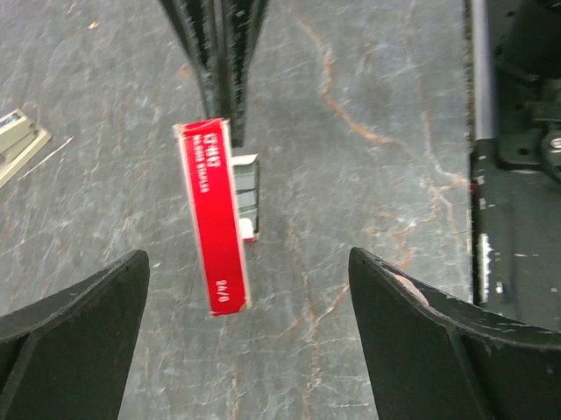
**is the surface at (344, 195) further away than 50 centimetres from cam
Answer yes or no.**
No.

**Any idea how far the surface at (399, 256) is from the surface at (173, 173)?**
About 20.0 centimetres.

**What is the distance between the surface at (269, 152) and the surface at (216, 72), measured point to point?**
About 21.2 centimetres.

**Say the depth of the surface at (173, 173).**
About 33.3 centimetres.

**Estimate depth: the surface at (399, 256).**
About 26.7 centimetres.

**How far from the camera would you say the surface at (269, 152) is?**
About 32.5 centimetres.

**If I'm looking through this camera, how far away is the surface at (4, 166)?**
About 36.5 centimetres.

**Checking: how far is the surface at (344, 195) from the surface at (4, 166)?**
About 33.9 centimetres.

